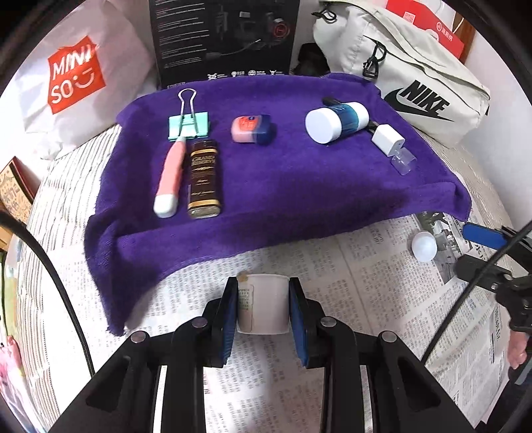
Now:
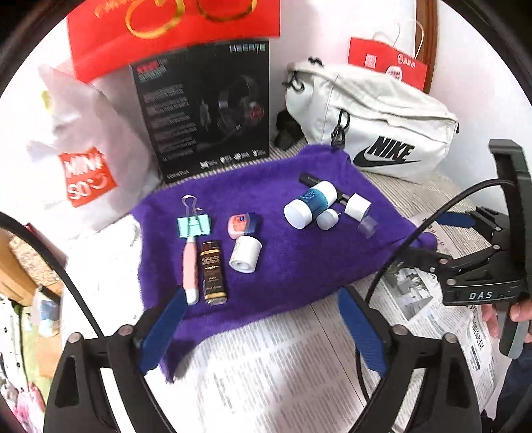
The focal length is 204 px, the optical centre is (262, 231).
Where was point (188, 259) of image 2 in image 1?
[172, 159]
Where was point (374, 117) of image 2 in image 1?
[410, 61]
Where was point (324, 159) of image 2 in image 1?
[352, 88]
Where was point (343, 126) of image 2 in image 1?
[378, 58]
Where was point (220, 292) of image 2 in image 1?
[211, 199]
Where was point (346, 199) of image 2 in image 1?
[375, 127]
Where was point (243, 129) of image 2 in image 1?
[263, 43]
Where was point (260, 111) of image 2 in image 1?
[286, 30]
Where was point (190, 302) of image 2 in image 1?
[161, 212]
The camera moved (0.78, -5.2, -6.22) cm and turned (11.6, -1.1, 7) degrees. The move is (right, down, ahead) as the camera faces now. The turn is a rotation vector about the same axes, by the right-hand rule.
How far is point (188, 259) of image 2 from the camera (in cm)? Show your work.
In image 1: (172, 159)
Lens distortion: too large to triangulate
Depth by eye ~ 22.7 cm
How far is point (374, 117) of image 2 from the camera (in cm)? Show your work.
In image 1: (410, 61)
Lens distortion: too large to triangulate
Depth by eye ~ 27.4 cm
